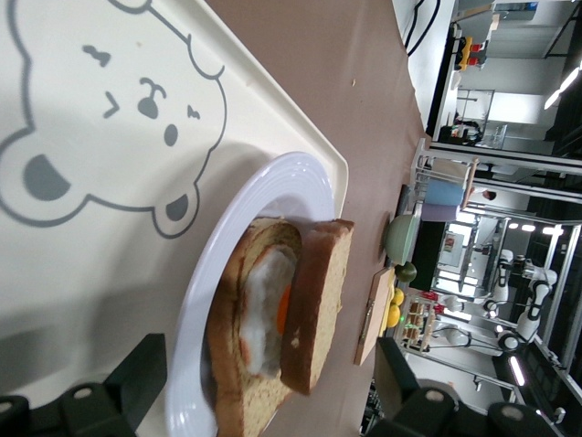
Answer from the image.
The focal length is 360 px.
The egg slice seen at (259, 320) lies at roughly 216 mm from the camera.
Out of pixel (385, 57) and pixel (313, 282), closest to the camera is pixel (313, 282).
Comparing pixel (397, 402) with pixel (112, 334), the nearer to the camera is pixel (397, 402).
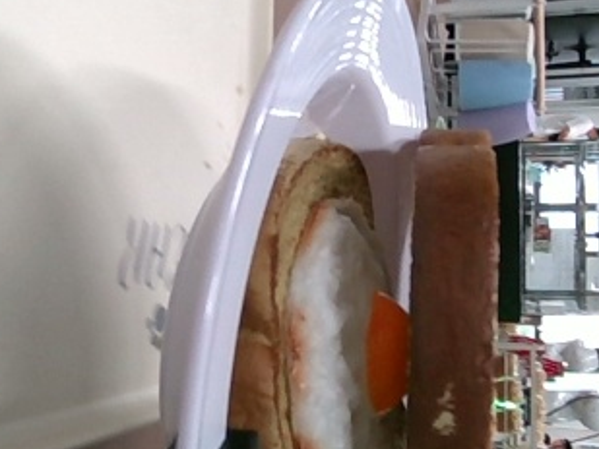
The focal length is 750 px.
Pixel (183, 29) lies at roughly 360 mm from the camera.
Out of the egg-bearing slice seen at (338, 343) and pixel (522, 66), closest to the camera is the egg-bearing slice seen at (338, 343).
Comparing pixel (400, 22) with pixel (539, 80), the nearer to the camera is pixel (400, 22).
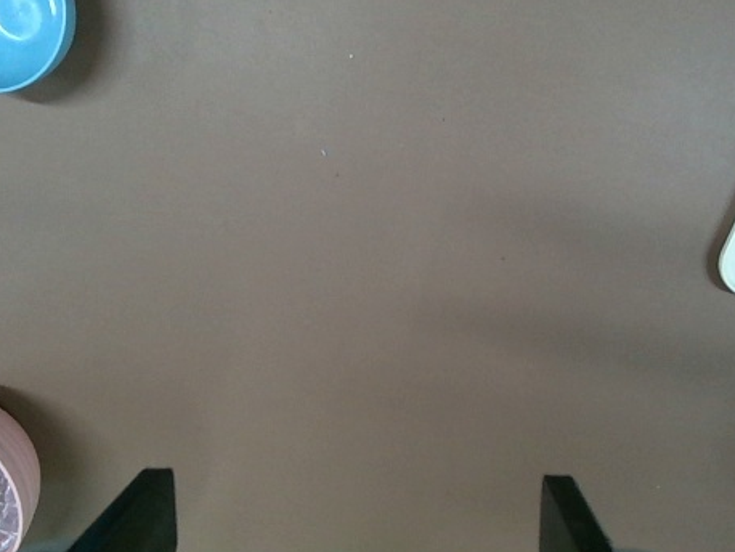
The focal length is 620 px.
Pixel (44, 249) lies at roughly 592 mm from the camera.
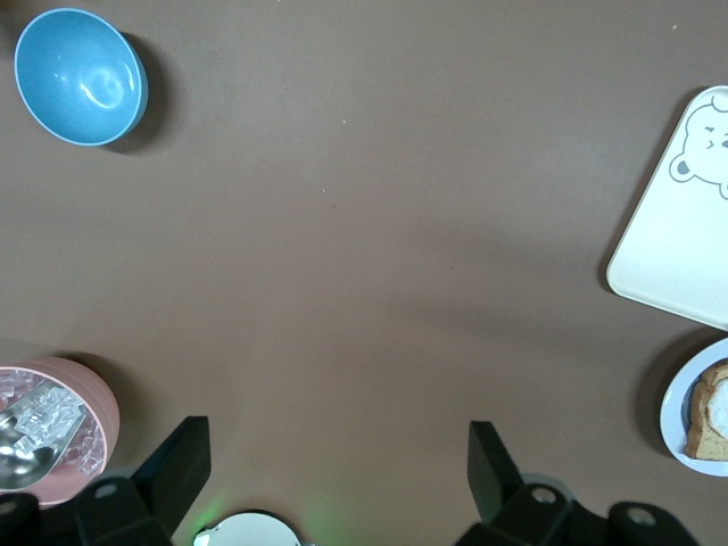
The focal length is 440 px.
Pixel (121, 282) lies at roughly 582 mm from the camera.
